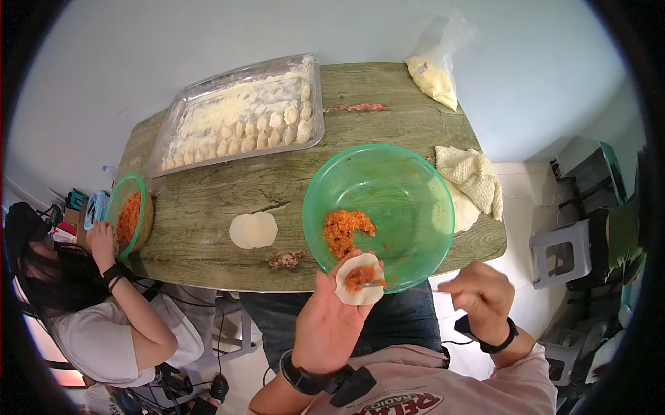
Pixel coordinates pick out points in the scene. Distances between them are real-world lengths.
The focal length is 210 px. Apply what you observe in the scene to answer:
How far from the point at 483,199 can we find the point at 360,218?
0.849ft

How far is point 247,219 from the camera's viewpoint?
1.314 feet

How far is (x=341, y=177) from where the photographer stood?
14.89 inches

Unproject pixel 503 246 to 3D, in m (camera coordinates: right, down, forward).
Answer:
(0.381, 0.101, 0.336)

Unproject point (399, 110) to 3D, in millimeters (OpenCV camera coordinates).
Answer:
(174, -217, 464)

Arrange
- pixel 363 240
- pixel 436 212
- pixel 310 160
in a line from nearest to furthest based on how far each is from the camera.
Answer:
1. pixel 436 212
2. pixel 363 240
3. pixel 310 160

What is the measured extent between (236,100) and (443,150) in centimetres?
55.5

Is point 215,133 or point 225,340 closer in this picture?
point 215,133

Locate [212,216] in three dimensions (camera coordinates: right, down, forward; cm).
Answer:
(-24.9, 3.6, 40.9)

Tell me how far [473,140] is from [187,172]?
2.372 ft

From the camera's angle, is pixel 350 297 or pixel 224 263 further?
pixel 224 263

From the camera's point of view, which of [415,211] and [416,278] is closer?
[416,278]

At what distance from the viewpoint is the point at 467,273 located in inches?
6.71

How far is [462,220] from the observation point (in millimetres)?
357

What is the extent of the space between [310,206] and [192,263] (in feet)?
0.983

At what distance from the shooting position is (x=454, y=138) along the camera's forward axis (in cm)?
42.8

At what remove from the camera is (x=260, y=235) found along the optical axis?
0.385 meters

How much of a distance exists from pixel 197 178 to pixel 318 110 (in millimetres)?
328

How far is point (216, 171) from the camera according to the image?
44.7cm

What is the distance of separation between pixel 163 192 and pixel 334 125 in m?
0.474

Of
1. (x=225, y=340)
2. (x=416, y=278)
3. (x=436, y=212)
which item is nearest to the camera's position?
(x=416, y=278)

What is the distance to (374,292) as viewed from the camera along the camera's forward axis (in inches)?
9.35

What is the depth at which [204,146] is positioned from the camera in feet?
1.550
